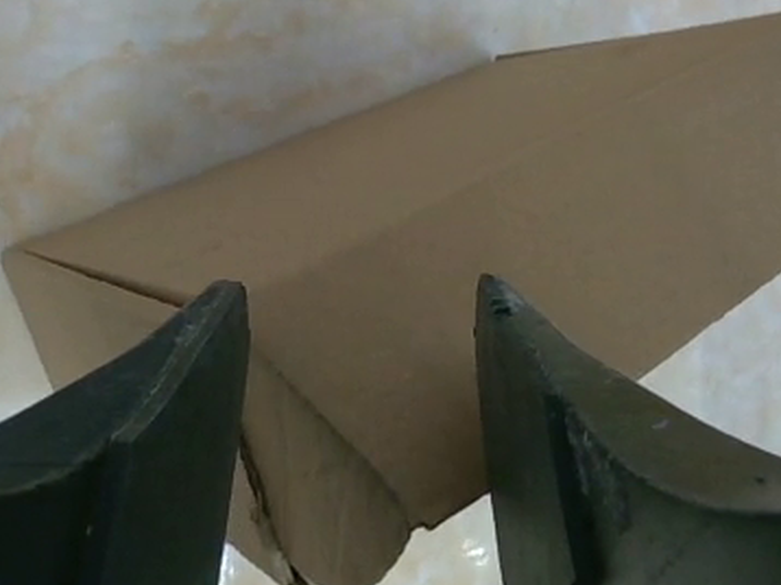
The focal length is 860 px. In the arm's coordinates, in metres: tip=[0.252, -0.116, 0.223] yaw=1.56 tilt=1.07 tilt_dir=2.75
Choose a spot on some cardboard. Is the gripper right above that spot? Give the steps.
Cardboard: pixel (638, 180)
Going straight down, the gripper lands at: (292, 297)
Gap right in the picture ≈ 0.092 m
Gap up in the picture ≈ 0.026 m
Picture right, in the arm's axes = (cos(yaw), sin(yaw)) = (cos(1.56), sin(1.56)) = (0.011, 1.000)
Picture up, in the arm's axes = (-sin(yaw), cos(yaw)) = (-1.000, 0.011)
Move = gap right × picture right + gap up × picture up = 0.092 × (0.011, 1.000) + 0.026 × (-1.000, 0.011) = (-0.025, 0.092) m
Goal = tip + move = (0.252, -0.116) + (-0.025, 0.092) = (0.227, -0.024) m
Length of the move = √((-0.025)² + 0.092²) = 0.095 m
Lined up (within 0.02 m)? 0.095 ≥ 0.02, so no
